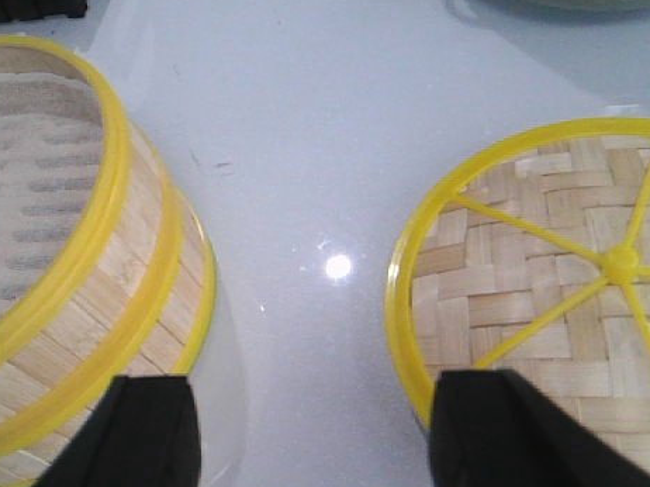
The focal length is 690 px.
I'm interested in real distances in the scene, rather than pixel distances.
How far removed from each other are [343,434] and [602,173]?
0.189m

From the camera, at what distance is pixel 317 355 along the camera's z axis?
38.1 centimetres

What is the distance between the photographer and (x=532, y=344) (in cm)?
32.4

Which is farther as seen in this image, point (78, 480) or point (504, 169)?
point (504, 169)

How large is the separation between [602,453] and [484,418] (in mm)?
17

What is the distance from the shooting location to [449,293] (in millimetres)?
354

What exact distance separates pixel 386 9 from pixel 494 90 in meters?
0.116

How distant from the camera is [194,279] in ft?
1.263

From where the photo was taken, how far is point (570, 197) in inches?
14.16

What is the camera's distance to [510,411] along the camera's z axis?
9.9 cm

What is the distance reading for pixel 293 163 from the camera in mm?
455

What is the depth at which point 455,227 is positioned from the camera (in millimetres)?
376

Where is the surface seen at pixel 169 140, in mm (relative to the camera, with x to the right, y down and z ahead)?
(-111, -74, 492)

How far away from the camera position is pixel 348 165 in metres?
0.444

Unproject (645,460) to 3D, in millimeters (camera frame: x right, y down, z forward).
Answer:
(132, 90, 296)

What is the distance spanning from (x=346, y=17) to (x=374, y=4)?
2.3 centimetres

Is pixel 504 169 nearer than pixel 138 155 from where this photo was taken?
No

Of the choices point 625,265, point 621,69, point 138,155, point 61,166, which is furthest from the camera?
point 621,69

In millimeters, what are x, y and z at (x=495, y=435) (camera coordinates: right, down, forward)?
(23, 26, 94)

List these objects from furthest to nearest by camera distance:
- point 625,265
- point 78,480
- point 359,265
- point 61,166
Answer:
point 359,265, point 61,166, point 625,265, point 78,480

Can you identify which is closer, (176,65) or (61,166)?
(61,166)

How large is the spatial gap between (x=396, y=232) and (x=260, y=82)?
169 mm

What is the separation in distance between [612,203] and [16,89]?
33.4 cm
